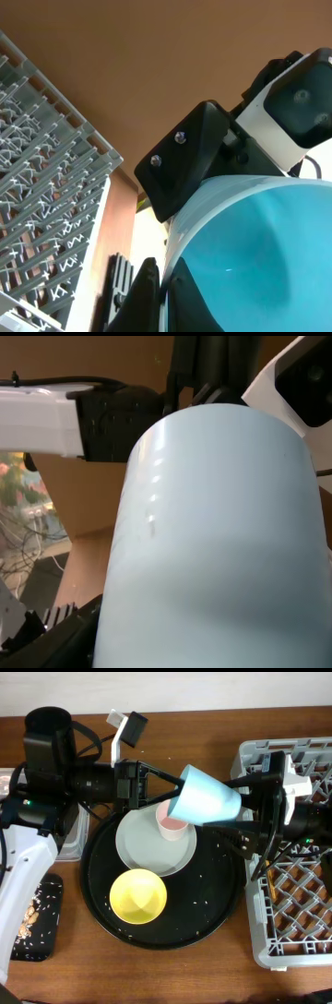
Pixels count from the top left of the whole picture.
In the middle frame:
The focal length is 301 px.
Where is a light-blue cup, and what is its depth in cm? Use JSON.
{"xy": [214, 548], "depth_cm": 6.9}
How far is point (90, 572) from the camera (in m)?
0.774
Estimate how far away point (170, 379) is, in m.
0.244
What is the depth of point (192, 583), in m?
0.066
